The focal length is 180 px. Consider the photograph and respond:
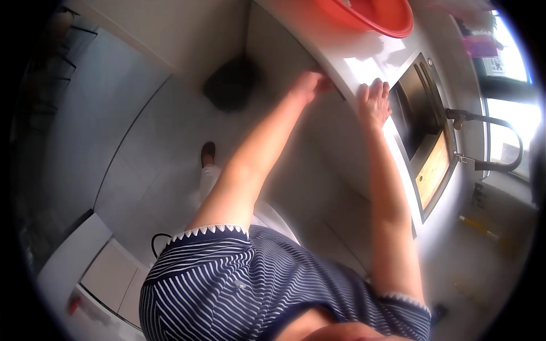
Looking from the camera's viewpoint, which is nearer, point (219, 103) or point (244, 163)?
point (244, 163)

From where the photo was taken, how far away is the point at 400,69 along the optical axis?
36.5 centimetres

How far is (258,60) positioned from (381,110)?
0.560 meters

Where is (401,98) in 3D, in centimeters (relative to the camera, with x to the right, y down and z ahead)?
(56.7, -30.1, 59.9)

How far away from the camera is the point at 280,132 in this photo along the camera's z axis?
1.080 ft

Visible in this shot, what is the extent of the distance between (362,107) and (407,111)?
50.1 centimetres

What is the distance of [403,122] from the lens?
24.75 inches

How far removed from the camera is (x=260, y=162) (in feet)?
0.975

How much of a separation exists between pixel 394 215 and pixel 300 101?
29.1cm

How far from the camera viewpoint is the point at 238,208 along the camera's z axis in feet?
0.711

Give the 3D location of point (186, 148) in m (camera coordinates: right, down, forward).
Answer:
(-0.602, -0.110, 1.068)

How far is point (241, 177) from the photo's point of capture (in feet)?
0.855

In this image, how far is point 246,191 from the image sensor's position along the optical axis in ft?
0.812

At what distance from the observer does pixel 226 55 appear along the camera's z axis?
2.227 feet

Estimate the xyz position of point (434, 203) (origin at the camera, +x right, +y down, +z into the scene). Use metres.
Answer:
(0.740, 0.181, 0.554)

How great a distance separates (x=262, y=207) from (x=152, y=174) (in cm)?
81.9

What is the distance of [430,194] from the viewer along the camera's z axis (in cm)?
55.8

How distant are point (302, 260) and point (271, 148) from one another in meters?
0.198

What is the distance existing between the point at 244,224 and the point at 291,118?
0.234 metres
